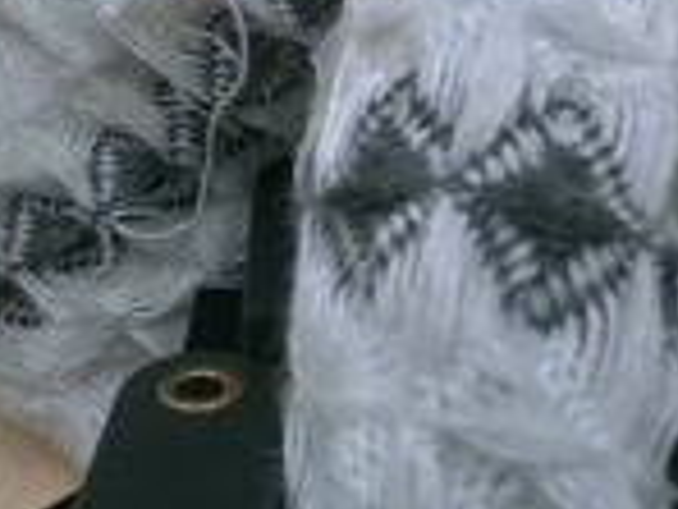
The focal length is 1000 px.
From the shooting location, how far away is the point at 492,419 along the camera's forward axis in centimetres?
6.5

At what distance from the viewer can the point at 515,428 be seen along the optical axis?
6.5cm

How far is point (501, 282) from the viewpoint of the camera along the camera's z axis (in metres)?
0.065

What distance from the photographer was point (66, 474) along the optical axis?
99 millimetres

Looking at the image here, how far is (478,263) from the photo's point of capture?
65mm

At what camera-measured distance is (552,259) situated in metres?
0.065

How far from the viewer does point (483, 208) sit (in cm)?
6.5

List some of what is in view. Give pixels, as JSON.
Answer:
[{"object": "white-and-grey knitted cloth", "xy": [373, 57]}]
